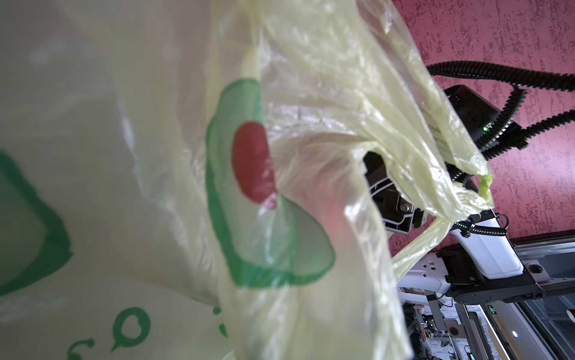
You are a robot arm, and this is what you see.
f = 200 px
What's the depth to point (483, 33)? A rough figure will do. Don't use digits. fifty centimetres
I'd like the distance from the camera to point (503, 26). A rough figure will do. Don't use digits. forty-nine centimetres
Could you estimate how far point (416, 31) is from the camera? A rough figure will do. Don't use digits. fifty-five centimetres
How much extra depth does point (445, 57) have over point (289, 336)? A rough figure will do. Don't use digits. forty-eight centimetres
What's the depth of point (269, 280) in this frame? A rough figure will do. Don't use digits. six centimetres
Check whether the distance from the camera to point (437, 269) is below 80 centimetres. yes
